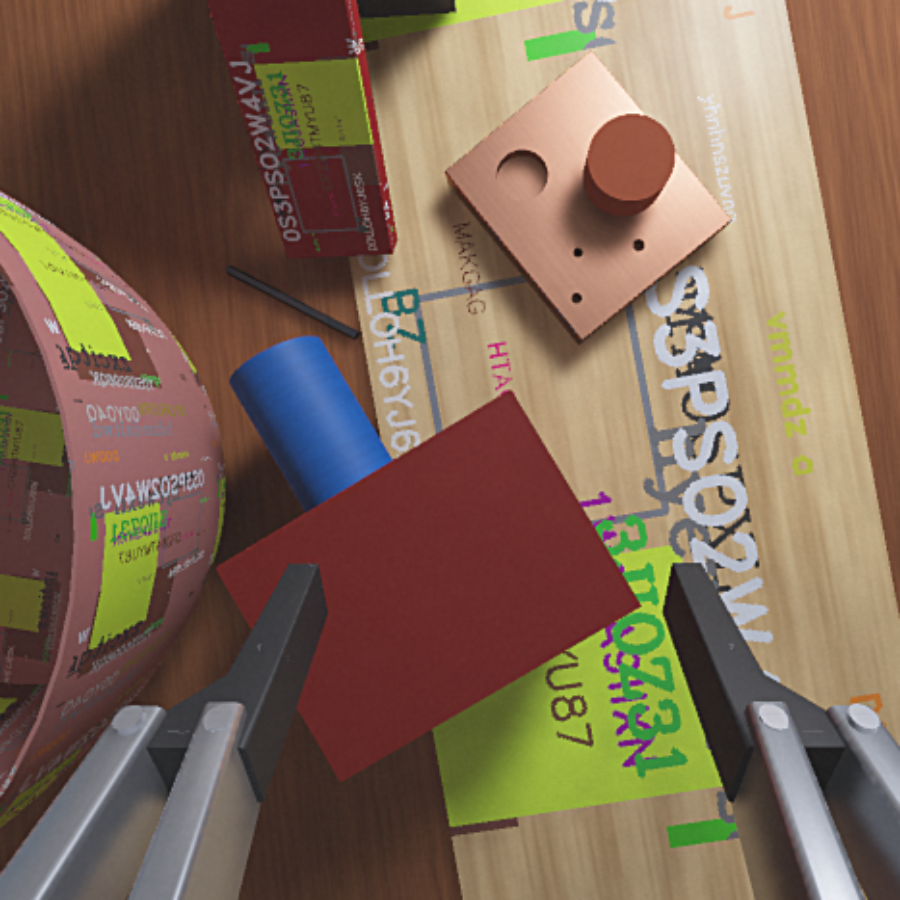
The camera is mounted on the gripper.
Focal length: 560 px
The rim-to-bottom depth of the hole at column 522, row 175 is 0.5 cm.
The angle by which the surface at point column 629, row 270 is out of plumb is 90°.
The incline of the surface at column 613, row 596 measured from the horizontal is 0°.
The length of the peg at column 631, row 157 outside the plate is 1.6 cm.
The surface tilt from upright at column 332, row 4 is 48°.
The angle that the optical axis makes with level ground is 83°.
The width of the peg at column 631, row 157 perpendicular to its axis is 3.3 cm.
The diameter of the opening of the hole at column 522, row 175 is 2.2 cm.
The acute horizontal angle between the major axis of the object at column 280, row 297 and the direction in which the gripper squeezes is 28°.
